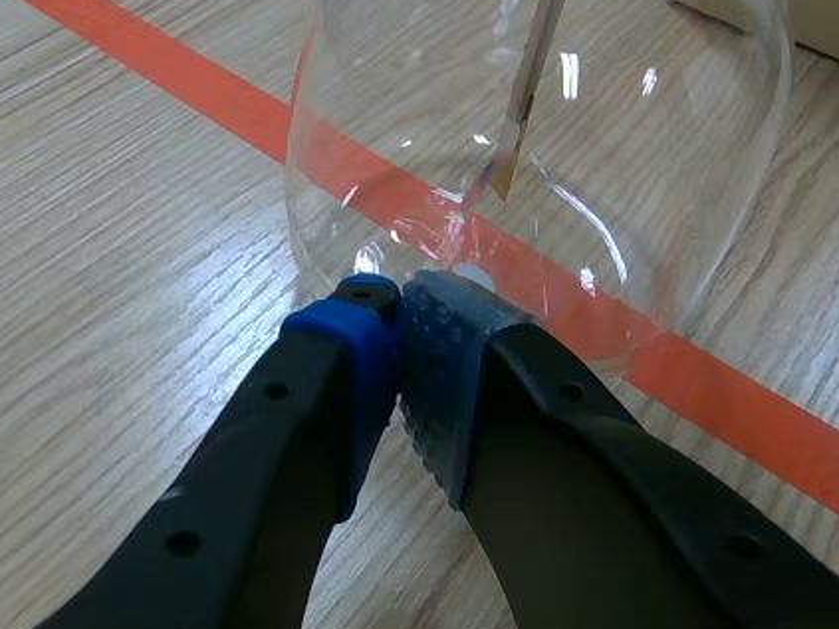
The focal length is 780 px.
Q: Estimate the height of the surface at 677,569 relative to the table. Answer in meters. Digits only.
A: 0.084
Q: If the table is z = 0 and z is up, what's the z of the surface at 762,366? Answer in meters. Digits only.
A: 0.000
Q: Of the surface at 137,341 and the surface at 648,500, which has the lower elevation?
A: surface at 137,341
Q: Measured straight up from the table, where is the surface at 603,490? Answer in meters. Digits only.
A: 0.078
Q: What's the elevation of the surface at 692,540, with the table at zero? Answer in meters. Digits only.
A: 0.085
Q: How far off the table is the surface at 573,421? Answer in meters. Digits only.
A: 0.075
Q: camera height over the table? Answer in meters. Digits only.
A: 0.150
